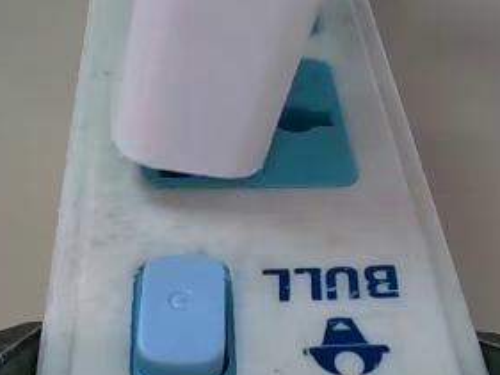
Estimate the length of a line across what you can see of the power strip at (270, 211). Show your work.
True size ≈ 5.7 cm
Opposite edges: (53, 280), (419, 164)
Size in the image = √((419 - 53)² + (280 - 164)²) = 384 px
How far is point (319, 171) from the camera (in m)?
0.103
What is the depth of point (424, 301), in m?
0.090
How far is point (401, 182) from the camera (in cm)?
10.4
